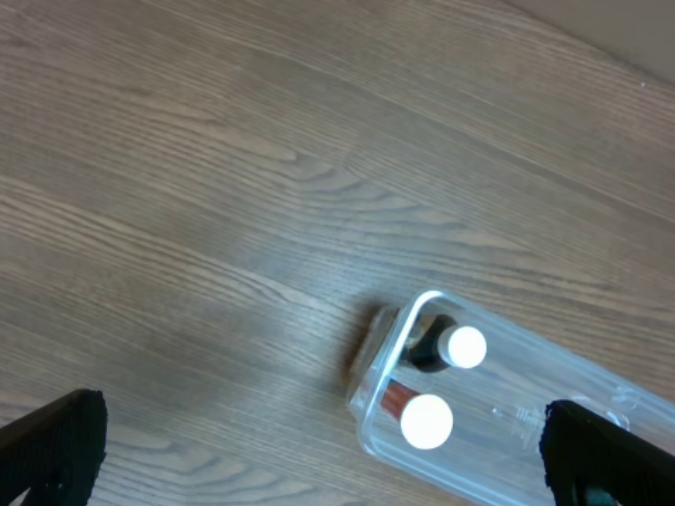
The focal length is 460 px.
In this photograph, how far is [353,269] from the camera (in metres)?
0.437

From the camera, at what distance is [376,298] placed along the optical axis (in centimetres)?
43.9

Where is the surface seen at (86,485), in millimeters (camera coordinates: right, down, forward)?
(-49, 46, 87)

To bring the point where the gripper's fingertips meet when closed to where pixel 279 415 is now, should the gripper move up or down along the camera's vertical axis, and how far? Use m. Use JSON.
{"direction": "down", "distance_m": 0.112}

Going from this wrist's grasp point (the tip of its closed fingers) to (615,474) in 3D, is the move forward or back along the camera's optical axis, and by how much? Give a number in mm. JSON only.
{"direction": "back", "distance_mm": 21}

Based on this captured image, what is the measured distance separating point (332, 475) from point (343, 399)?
6.8 centimetres

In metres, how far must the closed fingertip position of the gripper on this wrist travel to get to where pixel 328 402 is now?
0.340

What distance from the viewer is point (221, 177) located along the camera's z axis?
0.419 meters

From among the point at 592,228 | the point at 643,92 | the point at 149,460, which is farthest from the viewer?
the point at 643,92

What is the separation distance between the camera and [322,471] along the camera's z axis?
1.350 feet

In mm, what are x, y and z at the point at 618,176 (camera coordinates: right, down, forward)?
(312, -85, 516)

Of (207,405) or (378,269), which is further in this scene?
(378,269)

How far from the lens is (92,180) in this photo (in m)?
0.394

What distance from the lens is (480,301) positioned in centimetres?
46.5

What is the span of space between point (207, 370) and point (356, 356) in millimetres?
136

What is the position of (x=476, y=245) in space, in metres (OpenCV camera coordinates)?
(0.140, -0.008, 0.468)

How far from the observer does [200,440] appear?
0.391 m

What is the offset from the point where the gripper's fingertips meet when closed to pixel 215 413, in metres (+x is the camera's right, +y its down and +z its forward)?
(-0.103, 0.107, 0.301)

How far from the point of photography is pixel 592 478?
0.080 m

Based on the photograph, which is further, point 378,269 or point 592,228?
point 592,228

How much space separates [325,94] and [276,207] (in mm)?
124

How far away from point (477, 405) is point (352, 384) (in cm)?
12.9

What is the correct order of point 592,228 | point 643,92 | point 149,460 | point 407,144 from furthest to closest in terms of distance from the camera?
point 643,92, point 592,228, point 407,144, point 149,460

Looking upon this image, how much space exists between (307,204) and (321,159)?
0.154 ft

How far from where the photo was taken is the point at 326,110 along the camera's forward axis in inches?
17.68

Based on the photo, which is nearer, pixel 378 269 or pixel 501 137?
pixel 378 269

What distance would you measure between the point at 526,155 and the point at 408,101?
141 millimetres
